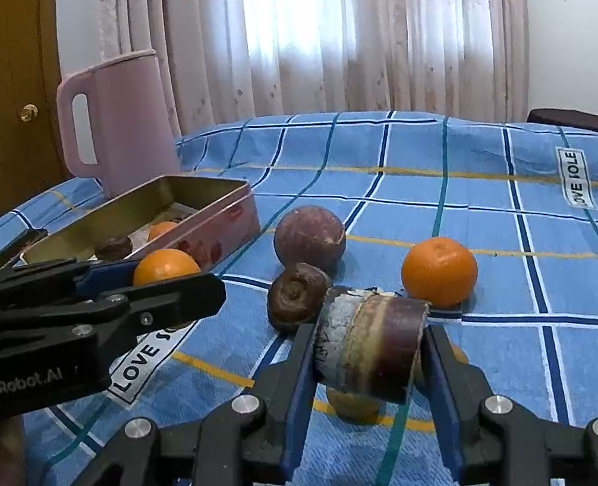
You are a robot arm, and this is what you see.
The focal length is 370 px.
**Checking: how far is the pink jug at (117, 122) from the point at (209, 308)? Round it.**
46 centimetres

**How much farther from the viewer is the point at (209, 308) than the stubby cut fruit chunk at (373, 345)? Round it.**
5 centimetres

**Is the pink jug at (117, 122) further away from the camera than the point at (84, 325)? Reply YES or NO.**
YES

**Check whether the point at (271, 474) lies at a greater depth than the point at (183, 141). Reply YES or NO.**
NO

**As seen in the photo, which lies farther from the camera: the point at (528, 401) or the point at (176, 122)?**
The point at (176, 122)

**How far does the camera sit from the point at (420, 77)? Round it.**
154 centimetres

